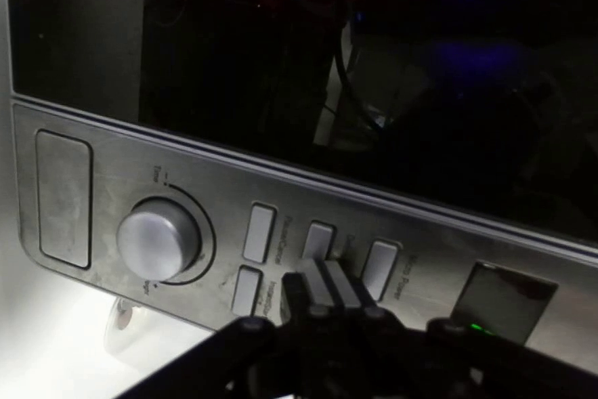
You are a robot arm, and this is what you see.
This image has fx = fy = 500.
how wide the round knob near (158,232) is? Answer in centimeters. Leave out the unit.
3.2
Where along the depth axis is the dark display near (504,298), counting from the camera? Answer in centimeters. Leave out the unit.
15.8
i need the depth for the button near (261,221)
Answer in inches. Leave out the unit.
7.0
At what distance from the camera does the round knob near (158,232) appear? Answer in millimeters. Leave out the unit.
182
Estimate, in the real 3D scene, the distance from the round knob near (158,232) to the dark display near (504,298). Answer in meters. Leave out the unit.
0.118
